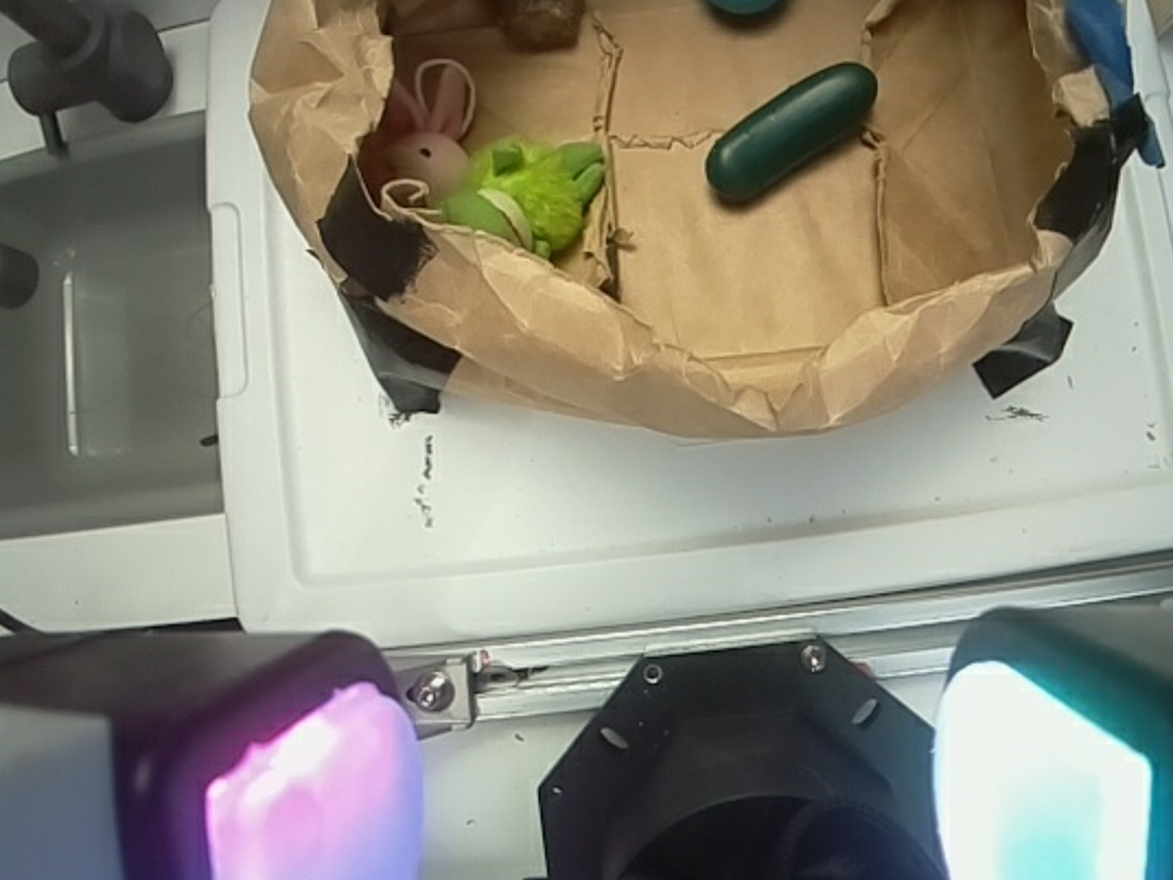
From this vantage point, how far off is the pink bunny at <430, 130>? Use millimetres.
281

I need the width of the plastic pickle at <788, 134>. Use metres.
0.028

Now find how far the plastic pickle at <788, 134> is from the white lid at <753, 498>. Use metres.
0.139

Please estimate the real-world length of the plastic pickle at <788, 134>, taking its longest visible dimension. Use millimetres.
74

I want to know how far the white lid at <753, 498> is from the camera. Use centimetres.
27.7

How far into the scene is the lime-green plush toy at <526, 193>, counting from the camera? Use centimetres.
25.5

